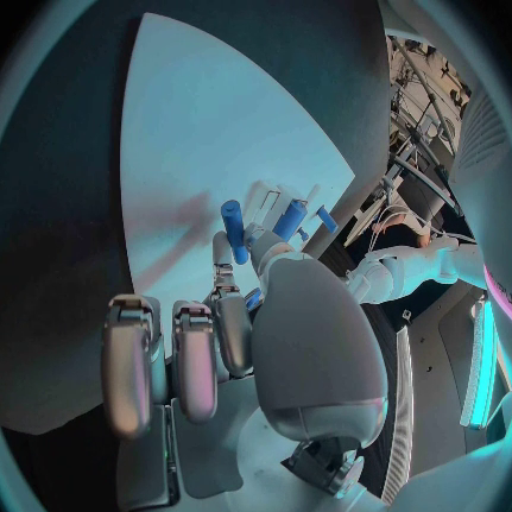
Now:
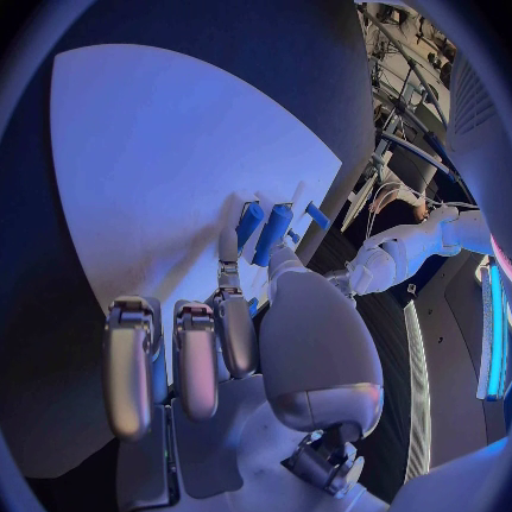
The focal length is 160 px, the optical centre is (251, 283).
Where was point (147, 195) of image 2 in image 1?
[193, 159]
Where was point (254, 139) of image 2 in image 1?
[285, 138]
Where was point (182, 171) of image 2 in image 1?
[224, 148]
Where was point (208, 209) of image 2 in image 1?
[237, 188]
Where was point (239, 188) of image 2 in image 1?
[265, 178]
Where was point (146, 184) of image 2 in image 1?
[194, 150]
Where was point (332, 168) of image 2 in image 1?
[345, 179]
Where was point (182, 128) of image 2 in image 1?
[232, 112]
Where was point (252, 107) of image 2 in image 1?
[288, 110]
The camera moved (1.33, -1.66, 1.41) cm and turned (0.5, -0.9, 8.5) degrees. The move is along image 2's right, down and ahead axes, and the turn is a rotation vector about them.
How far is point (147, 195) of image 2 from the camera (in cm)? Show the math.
Same point in image 1: (193, 159)
Lens distortion: too large to triangulate
Depth ≈ 7.3 cm
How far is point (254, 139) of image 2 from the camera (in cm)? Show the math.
Same point in image 1: (285, 138)
Lens distortion: too large to triangulate
Depth ≈ 10.1 cm
